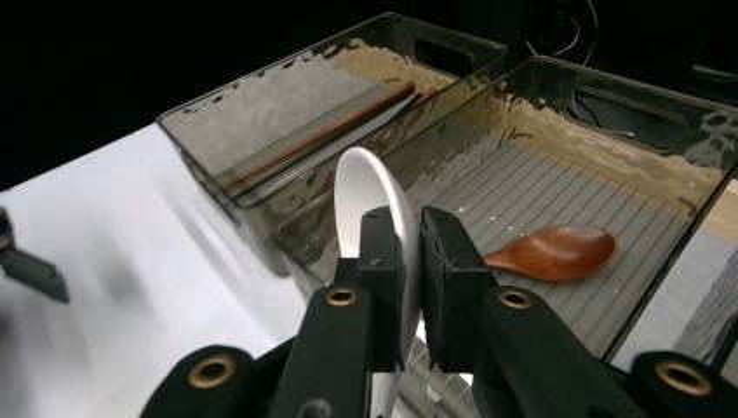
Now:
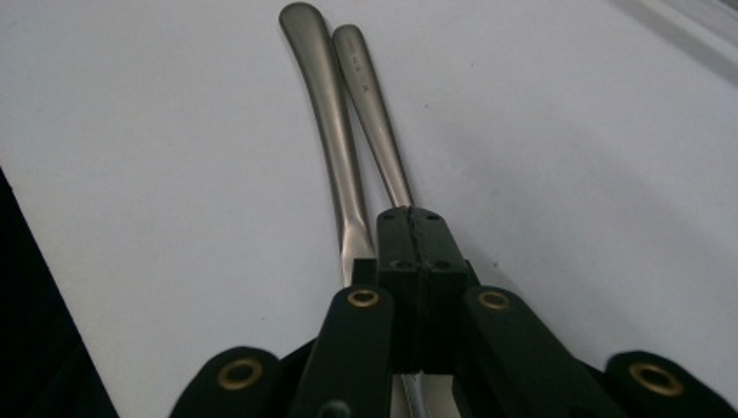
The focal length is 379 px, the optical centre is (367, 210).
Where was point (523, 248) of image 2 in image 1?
out of view
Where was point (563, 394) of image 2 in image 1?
on the gripper
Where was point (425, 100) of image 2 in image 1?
out of view
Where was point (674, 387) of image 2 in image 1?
on the gripper
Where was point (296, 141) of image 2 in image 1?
out of view
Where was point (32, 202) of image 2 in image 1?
out of view
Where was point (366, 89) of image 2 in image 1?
out of view
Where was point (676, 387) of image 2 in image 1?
on the gripper
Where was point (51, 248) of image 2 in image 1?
out of view
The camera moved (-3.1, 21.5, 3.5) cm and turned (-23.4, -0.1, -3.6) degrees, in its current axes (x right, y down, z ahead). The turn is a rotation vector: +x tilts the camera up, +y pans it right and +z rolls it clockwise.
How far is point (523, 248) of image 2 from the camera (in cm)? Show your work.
In image 1: out of view, so can't triangulate
Depth ≈ 12.2 cm
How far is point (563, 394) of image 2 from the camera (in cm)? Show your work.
In image 1: it moves with the camera, so can't triangulate
Depth ≈ 4.9 cm
